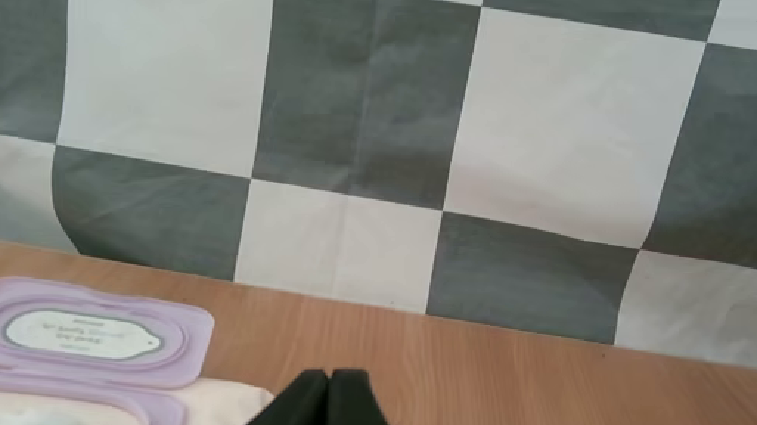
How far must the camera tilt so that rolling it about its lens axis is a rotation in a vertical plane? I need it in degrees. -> 22 degrees
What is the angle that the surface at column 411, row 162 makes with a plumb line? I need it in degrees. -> 8 degrees
